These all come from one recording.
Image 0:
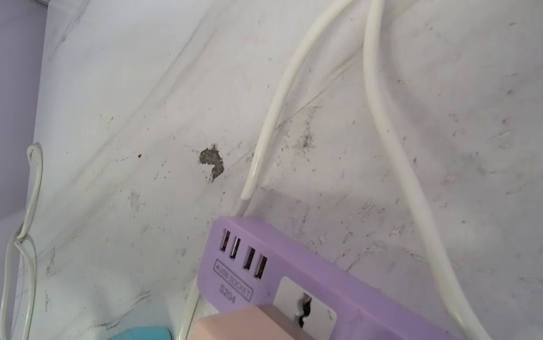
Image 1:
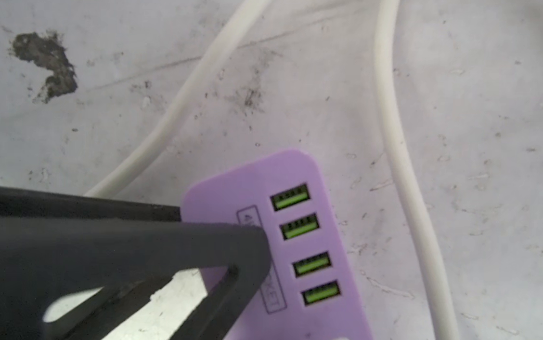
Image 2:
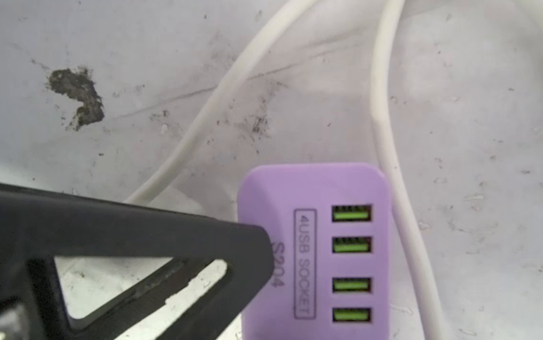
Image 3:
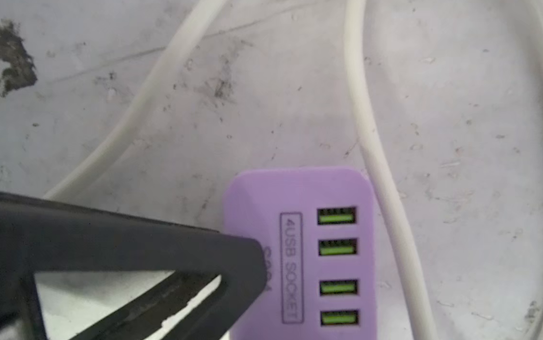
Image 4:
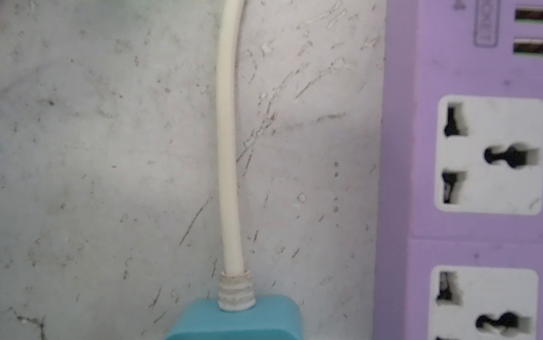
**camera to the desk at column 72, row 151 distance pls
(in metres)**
The photo places the desk at column 72, row 151 at a depth of 0.136 m.

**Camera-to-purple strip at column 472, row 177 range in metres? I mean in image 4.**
The purple strip at column 472, row 177 lies at roughly 0.101 m from the camera.

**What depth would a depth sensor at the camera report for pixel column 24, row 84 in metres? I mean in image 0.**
By my estimate, pixel column 24, row 84 is 0.637 m from the camera.

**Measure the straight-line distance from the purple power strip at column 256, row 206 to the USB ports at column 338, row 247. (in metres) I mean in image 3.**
From the purple power strip at column 256, row 206 to the USB ports at column 338, row 247 it is 0.028 m.

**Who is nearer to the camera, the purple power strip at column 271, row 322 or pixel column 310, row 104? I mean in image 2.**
Of the purple power strip at column 271, row 322 and pixel column 310, row 104, the camera is closer to the purple power strip at column 271, row 322.

